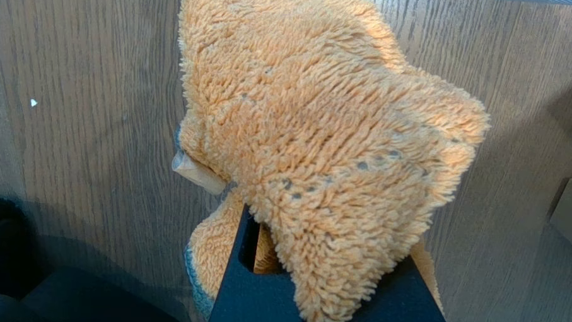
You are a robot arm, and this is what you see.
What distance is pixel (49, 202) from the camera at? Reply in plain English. In this image, the depth of pixel (49, 202) is roughly 47.4 centimeters.
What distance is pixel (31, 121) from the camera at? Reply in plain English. In this image, the depth of pixel (31, 121) is roughly 43.1 centimeters.
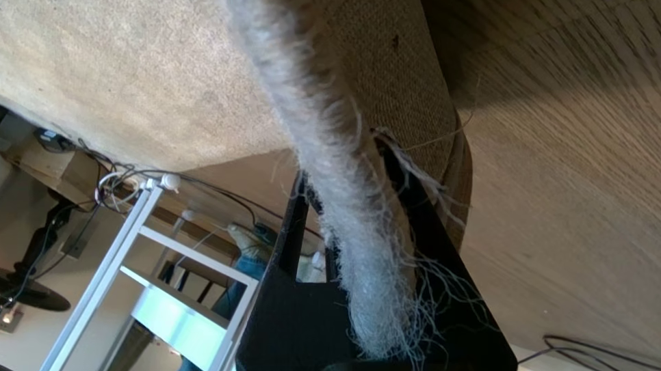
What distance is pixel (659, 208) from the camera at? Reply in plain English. In this image, the depth of pixel (659, 208) is roughly 34.7 centimeters.
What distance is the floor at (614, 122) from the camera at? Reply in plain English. In this image, the depth of the floor at (614, 122) is roughly 27.7 centimeters.
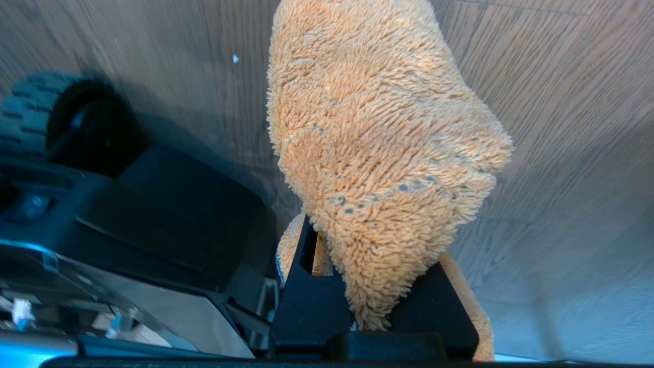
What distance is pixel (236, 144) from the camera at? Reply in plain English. In this image, the depth of pixel (236, 144) is roughly 48.0 centimeters.
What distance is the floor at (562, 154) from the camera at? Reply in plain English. In this image, the depth of the floor at (562, 154) is roughly 41.9 centimeters.
